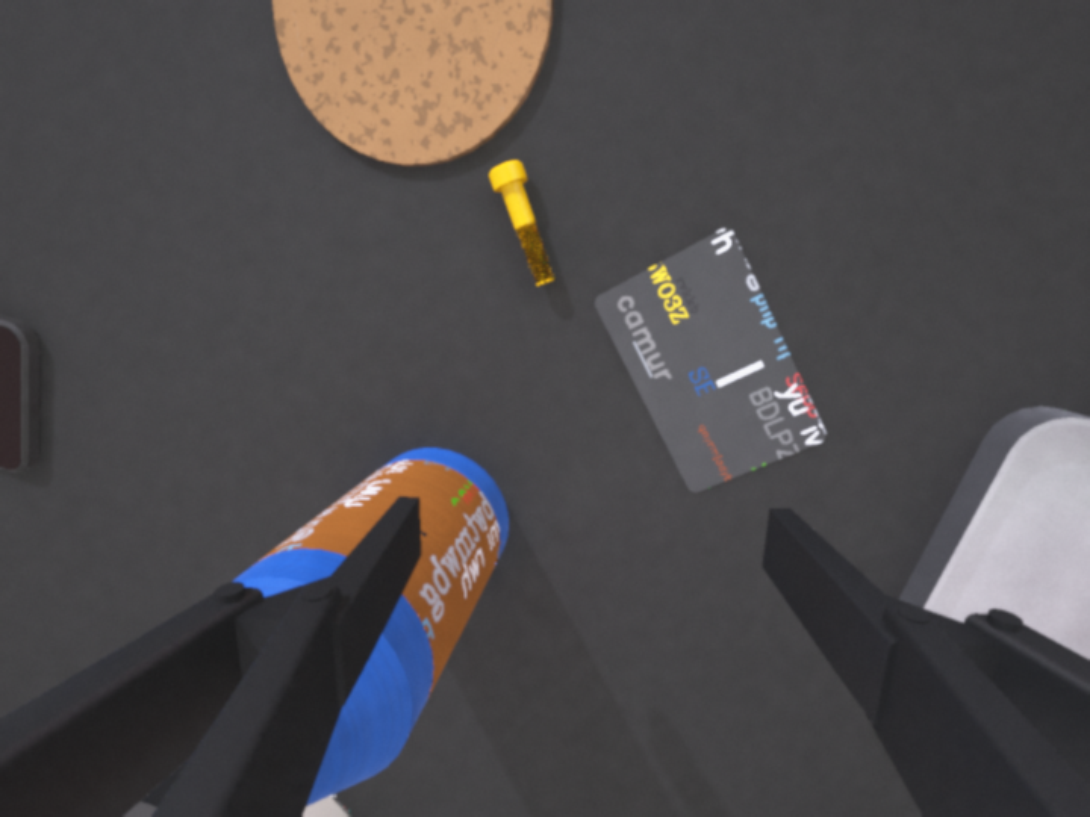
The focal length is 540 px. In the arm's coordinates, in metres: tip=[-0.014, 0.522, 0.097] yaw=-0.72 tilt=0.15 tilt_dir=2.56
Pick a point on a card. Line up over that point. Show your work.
Card: pixel (710, 363)
Going straight down, the gripper lands at: (610, 442)
Error right in the image: about 0.036 m
Error up in the image: about 0.034 m
Image right, in the arm's axes = (cos(yaw), sin(yaw)) = (cos(-0.72), sin(-0.72)) = (0.752, -0.659)
Image up, in the arm's axes = (-sin(yaw), cos(yaw)) = (0.659, 0.752)
Move = error right * image right + error up * image up = 0.036 * (0.752, -0.659) + 0.034 * (0.659, 0.752) = (0.049, 0.002) m
Goal = tip + move = (-0.014, 0.522) + (0.049, 0.002) = (0.035, 0.524) m
Distance to move = sqrt(0.049^2 + 0.002^2) = 0.049 m
Lined up before moving (within 0.02 m)? 0.049 >= 0.02, so no
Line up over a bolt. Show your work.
Bolt: pixel (521, 217)
Going straight down, the gripper lands at: (610, 442)
Error right in the image: about -0.035 m
Error up in the image: about 0.084 m
Image right, in the arm's axes = (cos(yaw), sin(yaw)) = (cos(-0.72), sin(-0.72)) = (0.752, -0.659)
Image up, in the arm's axes = (-sin(yaw), cos(yaw)) = (0.659, 0.752)
Move = error right * image right + error up * image up = -0.035 * (0.752, -0.659) + 0.084 * (0.659, 0.752) = (0.029, 0.086) m
Goal = tip + move = (-0.014, 0.522) + (0.029, 0.086) = (0.015, 0.608) m
Distance to move = sqrt(0.029^2 + 0.086^2) = 0.091 m
Lined up before moving (within 0.02 m)? 0.091 >= 0.02, so no
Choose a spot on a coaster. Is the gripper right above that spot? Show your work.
Coaster: pixel (414, 70)
Going straight down, the gripper lands at: (610, 442)
Error right in the image: about -0.076 m
Error up in the image: about 0.133 m
Image right, in the arm's axes = (cos(yaw), sin(yaw)) = (cos(-0.72), sin(-0.72)) = (0.752, -0.659)
Image up, in the arm's axes = (-sin(yaw), cos(yaw)) = (0.659, 0.752)
Move = error right * image right + error up * image up = -0.076 * (0.752, -0.659) + 0.133 * (0.659, 0.752) = (0.030, 0.150) m
Goal = tip + move = (-0.014, 0.522) + (0.030, 0.150) = (0.016, 0.672) m
Distance to move = sqrt(0.030^2 + 0.150^2) = 0.153 m
Lined up (within 0.02 m)? 0.153 >= 0.02, so no
